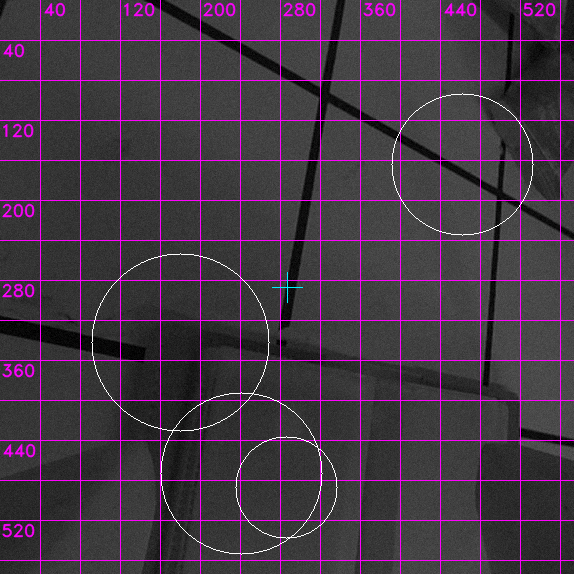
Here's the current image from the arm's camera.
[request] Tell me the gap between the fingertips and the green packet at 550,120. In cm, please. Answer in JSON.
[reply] {"answer_cm": 21.7}
